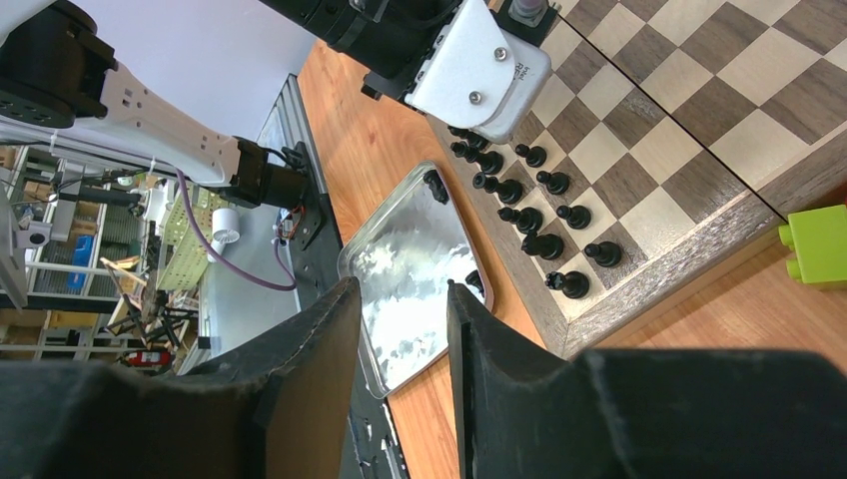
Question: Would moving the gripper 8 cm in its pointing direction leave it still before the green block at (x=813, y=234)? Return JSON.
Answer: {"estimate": false}

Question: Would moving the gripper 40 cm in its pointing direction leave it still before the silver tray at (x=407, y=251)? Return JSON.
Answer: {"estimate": false}

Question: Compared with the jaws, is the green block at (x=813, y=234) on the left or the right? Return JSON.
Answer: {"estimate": "right"}

